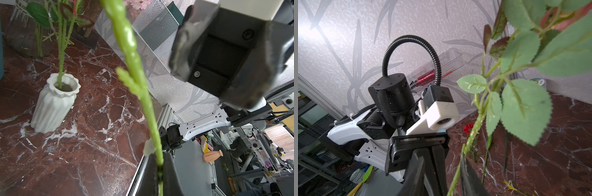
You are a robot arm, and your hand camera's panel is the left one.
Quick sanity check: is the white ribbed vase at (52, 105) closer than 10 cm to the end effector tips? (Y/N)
N
